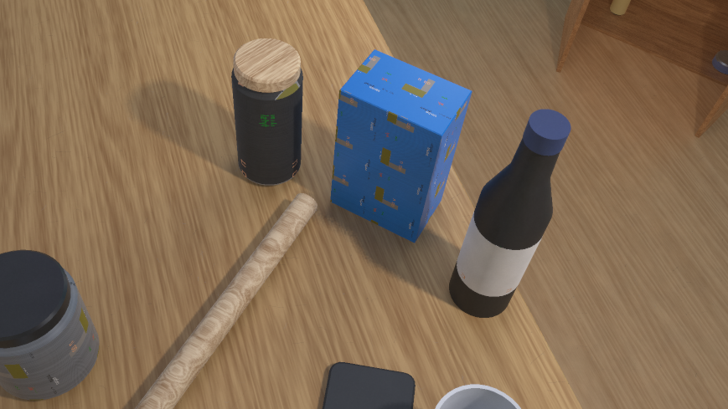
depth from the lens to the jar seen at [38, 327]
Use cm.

51.0

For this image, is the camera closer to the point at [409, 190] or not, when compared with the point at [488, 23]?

Yep

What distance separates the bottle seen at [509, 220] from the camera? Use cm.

55.3

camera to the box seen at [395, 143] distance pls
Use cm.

62.1

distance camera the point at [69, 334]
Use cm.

54.1

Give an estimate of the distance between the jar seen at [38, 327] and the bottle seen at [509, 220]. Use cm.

35.7

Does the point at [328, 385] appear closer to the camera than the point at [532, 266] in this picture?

Yep

